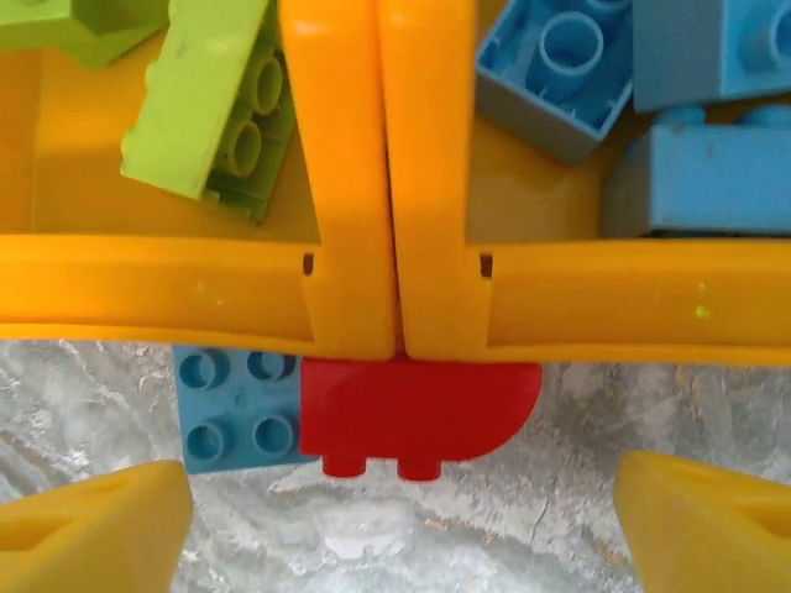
[INFO] the red brick at x=420, y=414 approach depth from fingertips: 0.7 cm
[INFO] the light blue brick at x=234, y=405 approach depth from fingertips: 1.9 cm
[INFO] alignment offset from the tool axis to the red brick at x=420, y=414: 0.4 cm right; 1.0 cm up
